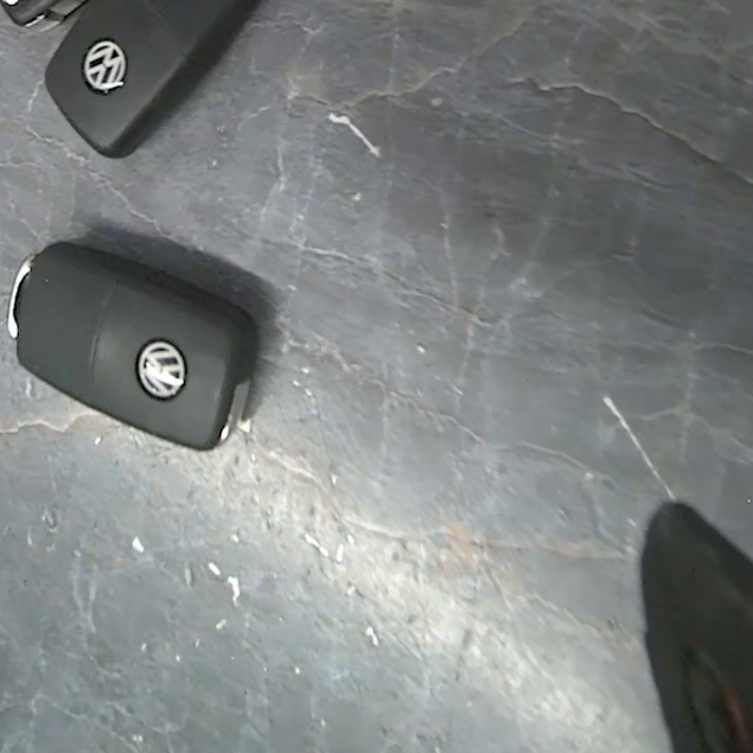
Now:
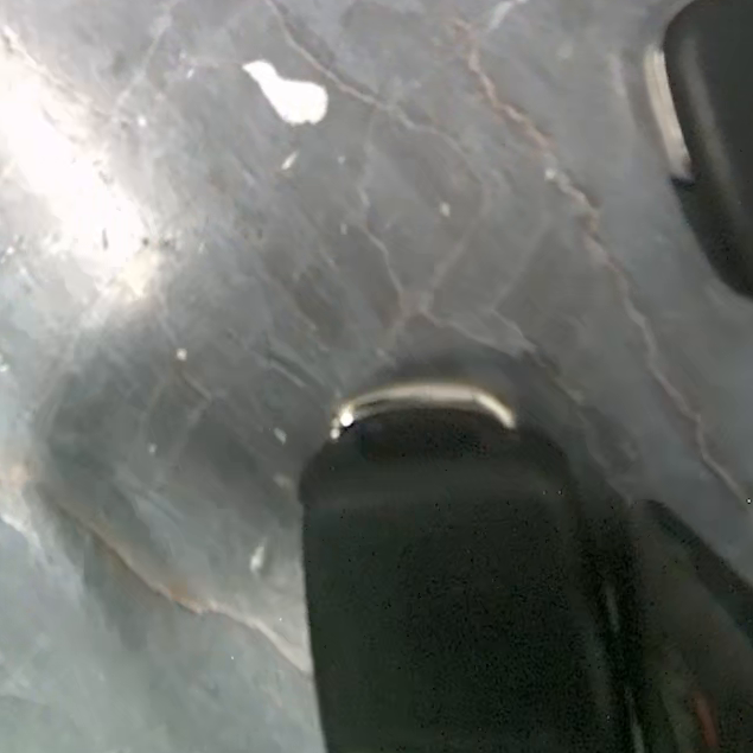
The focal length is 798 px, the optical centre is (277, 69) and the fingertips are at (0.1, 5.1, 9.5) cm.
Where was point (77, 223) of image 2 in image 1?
out of view
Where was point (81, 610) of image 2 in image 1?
out of view
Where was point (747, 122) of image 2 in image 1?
[68, 96]
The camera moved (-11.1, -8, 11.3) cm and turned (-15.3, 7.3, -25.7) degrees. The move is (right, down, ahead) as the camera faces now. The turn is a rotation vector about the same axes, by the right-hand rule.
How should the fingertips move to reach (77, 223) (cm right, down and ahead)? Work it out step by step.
Match in image 1: out of view, so can't triangulate
Depth: about 11.0 cm
Right of the camera = (x - centre x) * depth / focal length = (77 - 277) * 11.0 / 798 = -2.8 cm
Down from the camera = (y - centre y) * depth / focal length = (223 - 69) * 11.0 / 798 = 2.1 cm
Offset = (right, down, depth) - fingertips = (-2.8, 2.1, 11.0) - (0.1, 5.1, 9.5) = (-2.9, -3.0, 1.5) cm
If I closed now, would that point be between the fingertips? no
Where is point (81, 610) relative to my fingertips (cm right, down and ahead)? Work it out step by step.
Match in image 1: out of view, so can't triangulate
Depth: about 11.2 cm
Right of the camera: about -2.8 cm
Down from the camera: about 7.1 cm
Offset = (right, down, depth) - fingertips = (-2.8, 7.1, 11.2) - (0.1, 5.1, 9.5) = (-2.9, 2.0, 1.7) cm
If I closed now, would that point be between the fingertips? no
